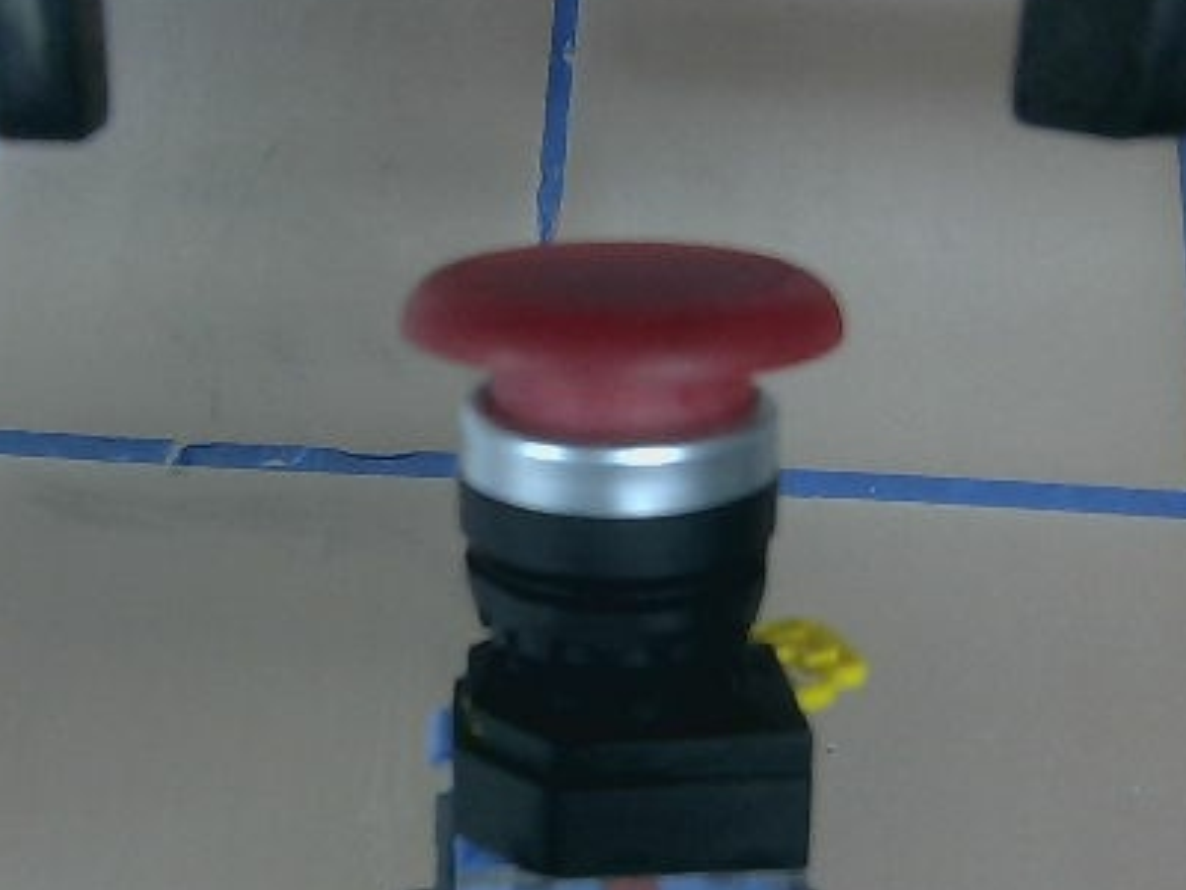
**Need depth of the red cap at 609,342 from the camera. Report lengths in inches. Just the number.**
4.7

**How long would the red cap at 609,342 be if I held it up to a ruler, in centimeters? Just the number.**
3.9

